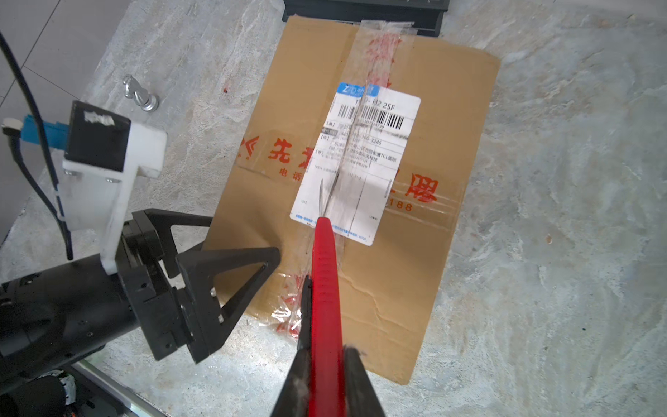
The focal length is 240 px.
In this picture, how far from the camera is the point at column 297, row 368?
The point at column 297, row 368 sits about 2.9 in away.

Can you tell me whether the point at column 41, row 356 or the point at column 350, row 94 is closer to the camera?
The point at column 41, row 356 is nearer.

In this photo, does the point at column 272, row 94 lie less than 20 in from the point the shot was taken from? Reply YES or NO.
YES

What's the depth to the point at column 113, row 76?
16.9 in, roughly.

Determine the distance from the point at column 41, row 356 to the point at column 297, row 368.
roughly 6.4 in

From where this photo was taken, how far away is the point at column 481, row 307?
Its depth is about 11.8 in.

What's the length of the vector from the point at column 350, row 94 to the point at column 272, row 94?
About 3.0 in.

